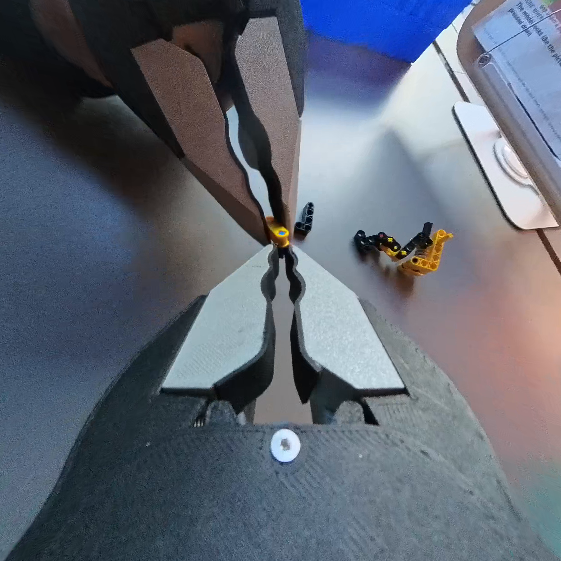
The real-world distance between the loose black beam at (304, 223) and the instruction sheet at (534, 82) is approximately 0.313 meters.
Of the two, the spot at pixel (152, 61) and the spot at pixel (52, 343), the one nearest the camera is the spot at pixel (152, 61).
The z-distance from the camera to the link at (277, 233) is 0.138 meters.
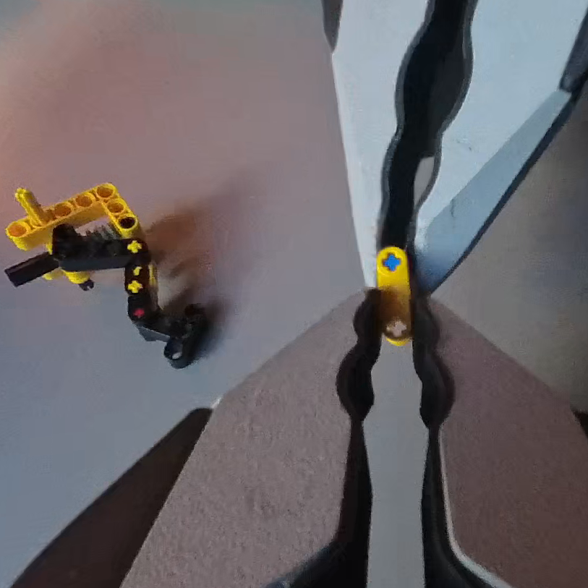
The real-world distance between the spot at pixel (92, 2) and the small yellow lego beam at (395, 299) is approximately 0.345 meters.
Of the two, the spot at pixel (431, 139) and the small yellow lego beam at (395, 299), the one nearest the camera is the small yellow lego beam at (395, 299).
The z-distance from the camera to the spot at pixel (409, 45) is 0.143 meters.
